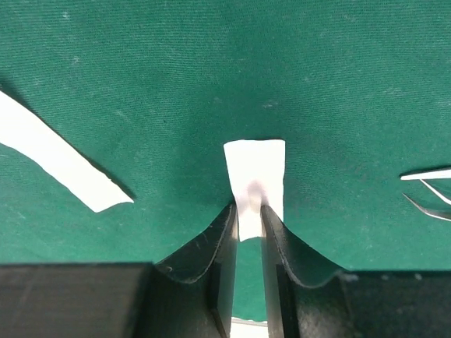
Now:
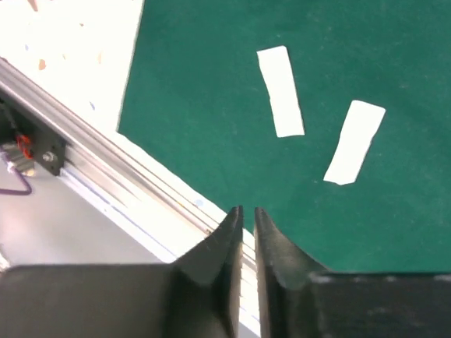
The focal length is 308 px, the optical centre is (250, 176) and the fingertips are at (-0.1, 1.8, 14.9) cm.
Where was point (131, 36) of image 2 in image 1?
out of view
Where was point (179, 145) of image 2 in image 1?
out of view
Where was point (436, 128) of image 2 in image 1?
[344, 152]
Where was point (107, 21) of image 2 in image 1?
out of view
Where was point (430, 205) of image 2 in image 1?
[352, 233]
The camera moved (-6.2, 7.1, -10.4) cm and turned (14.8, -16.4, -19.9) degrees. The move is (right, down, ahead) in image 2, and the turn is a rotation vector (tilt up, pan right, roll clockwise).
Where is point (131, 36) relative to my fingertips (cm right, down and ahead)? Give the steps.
Match in image 1: out of view, so can't triangulate
Depth: about 28.4 cm
Right of the camera: about -11.2 cm
Down from the camera: about -13.0 cm
Offset = (right, down, depth) - fingertips = (-11.2, -13.0, 28.4) - (-0.1, 1.8, 14.9) = (-11.1, -14.8, 13.5) cm
Is that point where the fingertips would close? no
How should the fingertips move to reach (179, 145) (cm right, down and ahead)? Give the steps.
Match in image 1: out of view, so can't triangulate
Depth: about 31.6 cm
Right of the camera = (x - centre x) * depth / focal length = (179 - 250) * 31.6 / 308 = -7.3 cm
Down from the camera = (y - centre y) * depth / focal length = (145 - 176) * 31.6 / 308 = -3.2 cm
Offset = (right, down, depth) - fingertips = (-7.3, -3.2, 31.6) - (-0.1, 1.8, 14.9) = (-7.2, -5.0, 16.7) cm
Is that point where the fingertips would close? no
